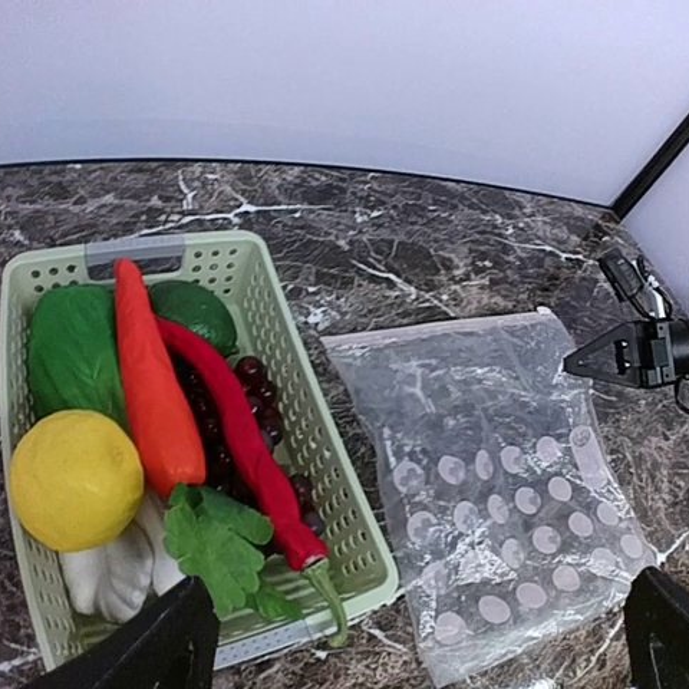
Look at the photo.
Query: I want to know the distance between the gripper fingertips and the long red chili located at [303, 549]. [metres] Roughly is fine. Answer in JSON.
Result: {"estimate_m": 0.18}
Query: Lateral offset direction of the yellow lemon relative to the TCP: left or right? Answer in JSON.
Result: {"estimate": "left"}
